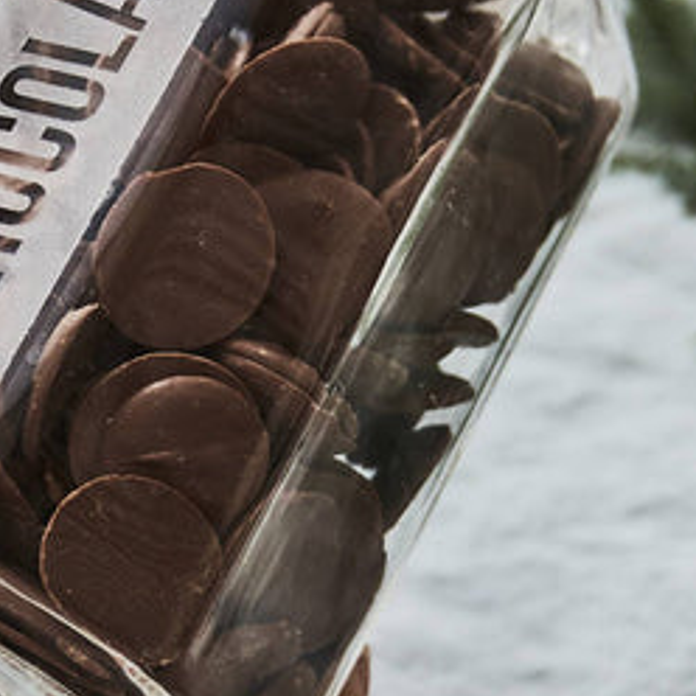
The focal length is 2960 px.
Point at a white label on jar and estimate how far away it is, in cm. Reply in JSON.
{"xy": [32, 122], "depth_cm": 41.0}
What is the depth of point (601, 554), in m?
0.528
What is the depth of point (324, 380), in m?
0.411
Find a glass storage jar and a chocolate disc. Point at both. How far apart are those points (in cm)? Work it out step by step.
Glass storage jar: pixel (172, 253), depth ≈ 39.9 cm
Chocolate disc: pixel (130, 562), depth ≈ 38.8 cm
Offset in the image plane ≈ 4.1 cm
Depth offset = 39.9 − 38.8 = 1.1 cm
Straight-line distance = √(offset in the image plane² + depth offset²) = √(4.1² + 1.1²) = 4.2 cm
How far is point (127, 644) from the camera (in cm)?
39.3
